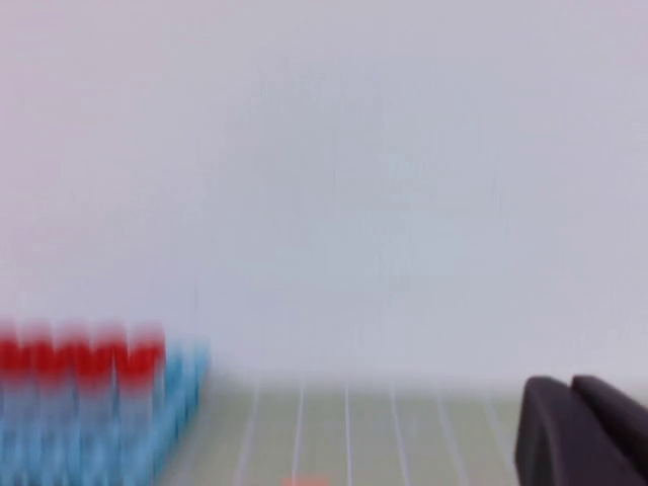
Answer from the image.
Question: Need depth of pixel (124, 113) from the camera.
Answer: Approximately 61.7 cm.

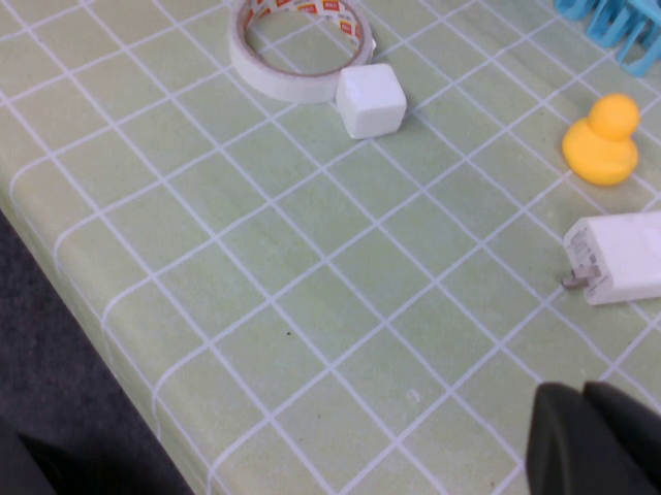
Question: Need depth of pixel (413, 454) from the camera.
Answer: Approximately 30.6 cm.

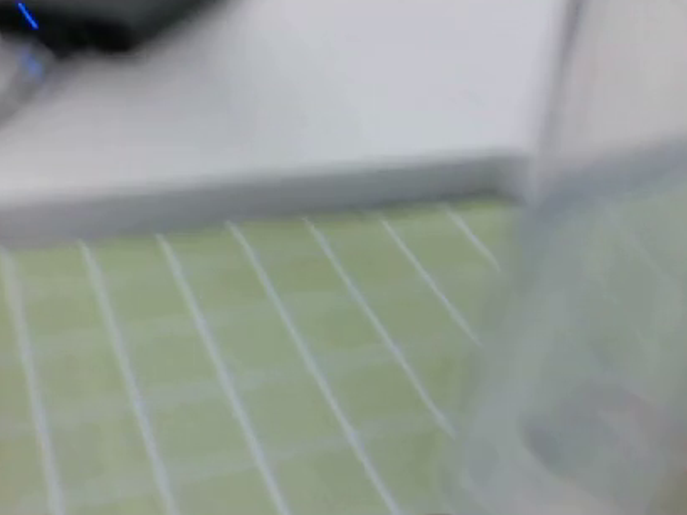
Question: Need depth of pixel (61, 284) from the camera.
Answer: Approximately 46.5 cm.

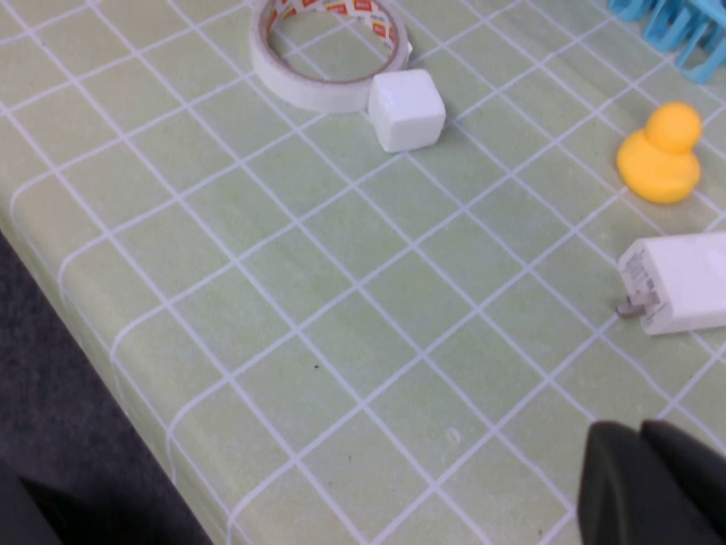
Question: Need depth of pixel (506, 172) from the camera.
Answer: Approximately 40.6 cm.

